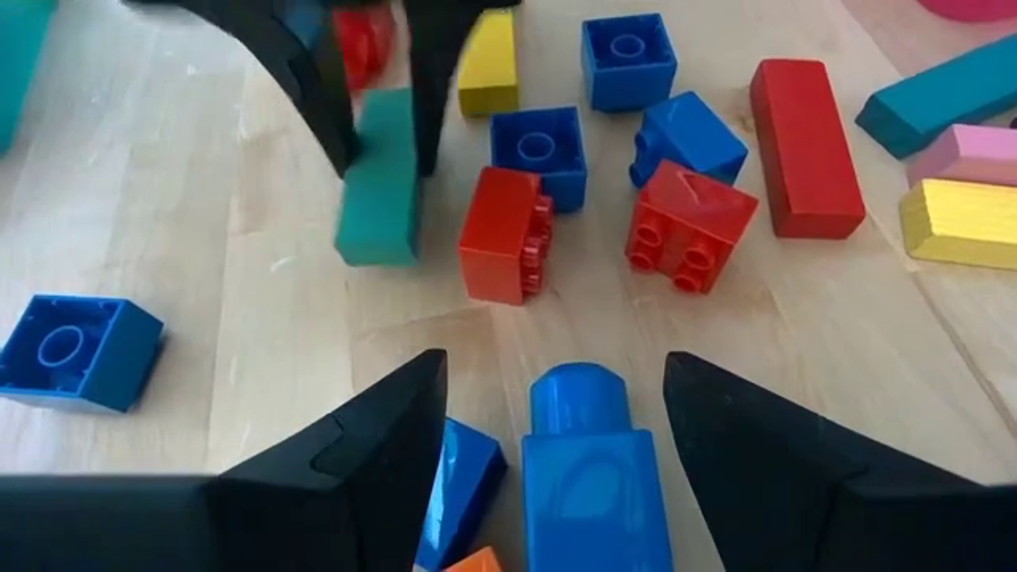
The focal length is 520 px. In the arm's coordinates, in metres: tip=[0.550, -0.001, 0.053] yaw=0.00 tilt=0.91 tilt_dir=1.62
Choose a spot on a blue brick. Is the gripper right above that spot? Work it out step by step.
Blue brick: pixel (580, 467)
Where the gripper would land: (560, 415)
Offset right in the picture ≈ 0.004 m
Offset up in the picture ≈ -0.014 m
Picture right, in the arm's axes = (cos(yaw), sin(yaw)) = (cos(0.00), sin(0.00)) = (1.000, 0.000)
Picture up, in the arm's axes = (-sin(yaw), cos(yaw)) = (0.000, 1.000)
Move = offset right · picture right + offset up · picture up = 0.004 · (1.000, 0.000) + (-0.014) · (0.000, 1.000) = (0.004, -0.014) m
New position = tip + move = (0.550, -0.001) + (0.004, -0.014) = (0.554, -0.015) m
Distance to move = √(0.004² + (-0.014)²) = 0.015 m
Lined up (within 0.02 m)? 0.015 < 0.02, so yes
